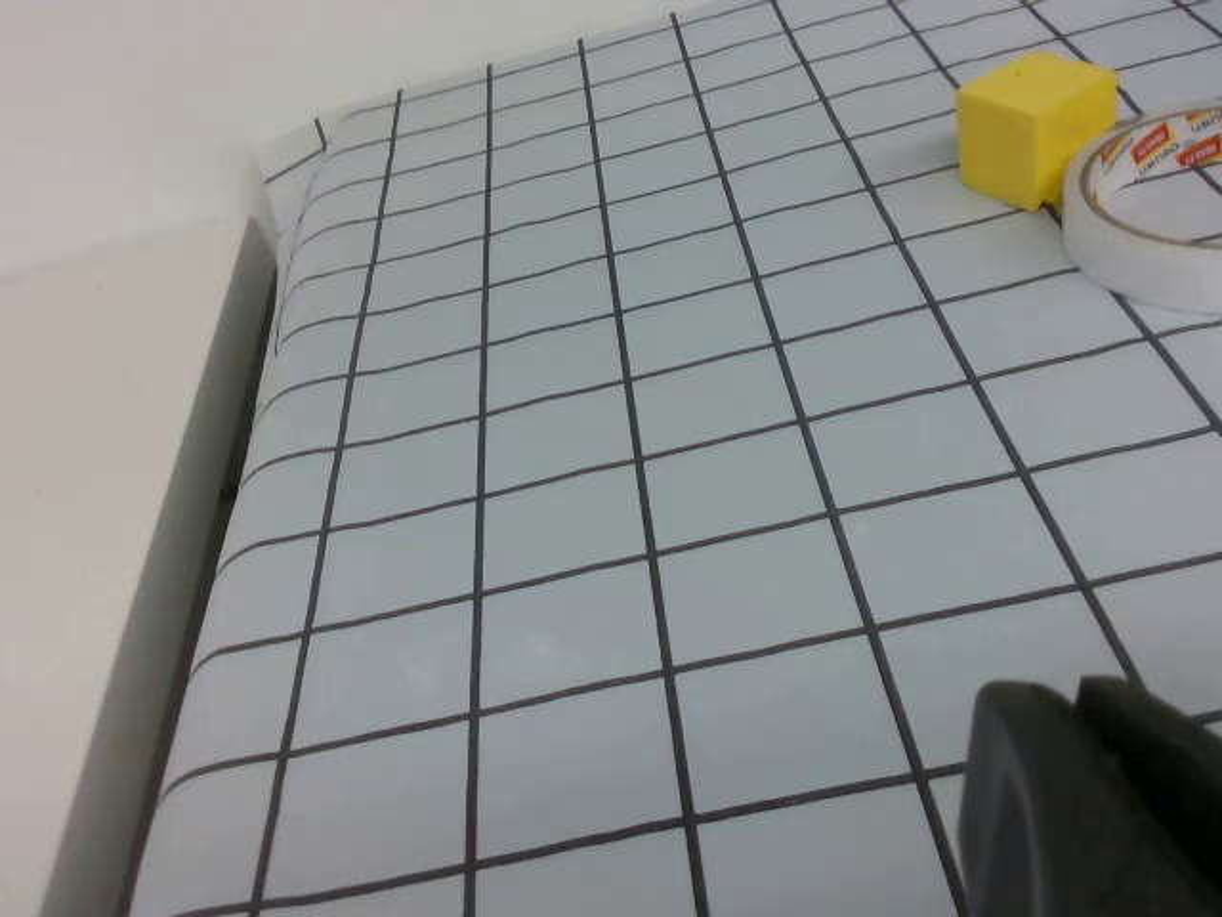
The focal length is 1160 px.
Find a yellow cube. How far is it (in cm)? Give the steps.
Position in the image: (1030, 127)
Opposite edges: (1010, 203), (1051, 54)
Apparent span = √((1051 - 1010)² + (203 - 54)²) = 155 px
Physical span ≈ 5.0 cm
Distance = focal length · physical span / apparent span = 1160 · 5.0 / 155 = 37.4 cm
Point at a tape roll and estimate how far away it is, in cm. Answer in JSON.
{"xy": [1156, 201], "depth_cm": 37.0}
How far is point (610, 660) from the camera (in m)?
0.281
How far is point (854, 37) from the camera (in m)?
0.524
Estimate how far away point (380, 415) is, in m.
0.383
